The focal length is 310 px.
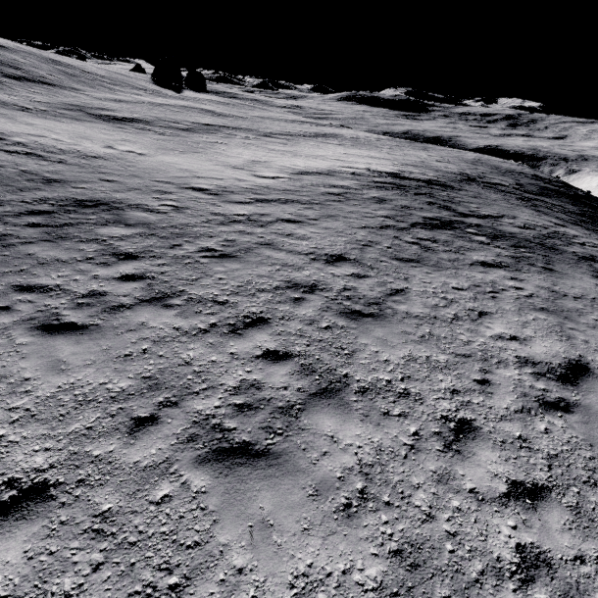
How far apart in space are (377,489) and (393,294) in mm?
5167

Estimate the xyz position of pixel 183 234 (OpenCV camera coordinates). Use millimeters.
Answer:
(-3528, -1964, 9656)

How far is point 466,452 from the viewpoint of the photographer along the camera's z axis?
456 centimetres

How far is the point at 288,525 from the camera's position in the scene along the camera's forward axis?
3.51 metres

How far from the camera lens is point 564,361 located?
269 inches

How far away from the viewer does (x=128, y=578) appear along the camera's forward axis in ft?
9.79

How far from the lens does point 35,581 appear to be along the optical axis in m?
2.89

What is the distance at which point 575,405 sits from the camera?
5707mm

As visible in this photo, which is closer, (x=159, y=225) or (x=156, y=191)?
(x=159, y=225)

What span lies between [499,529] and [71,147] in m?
21.9

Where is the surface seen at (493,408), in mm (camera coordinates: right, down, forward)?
(3356, 1886, 5371)

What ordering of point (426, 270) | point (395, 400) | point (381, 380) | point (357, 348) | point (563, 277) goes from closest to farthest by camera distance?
point (395, 400) < point (381, 380) < point (357, 348) < point (426, 270) < point (563, 277)

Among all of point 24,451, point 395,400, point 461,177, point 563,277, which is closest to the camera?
point 24,451

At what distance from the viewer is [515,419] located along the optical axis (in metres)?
5.23

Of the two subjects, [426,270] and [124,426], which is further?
[426,270]

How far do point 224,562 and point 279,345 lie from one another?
337 centimetres

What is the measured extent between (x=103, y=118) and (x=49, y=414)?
2936 centimetres

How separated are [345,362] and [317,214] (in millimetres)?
8475

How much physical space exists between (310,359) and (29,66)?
54891 mm

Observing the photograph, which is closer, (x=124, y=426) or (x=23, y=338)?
(x=124, y=426)

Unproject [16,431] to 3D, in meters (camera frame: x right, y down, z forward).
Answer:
(-3.64, 1.71, 4.03)

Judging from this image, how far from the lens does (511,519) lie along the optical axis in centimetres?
386

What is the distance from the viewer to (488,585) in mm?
3272
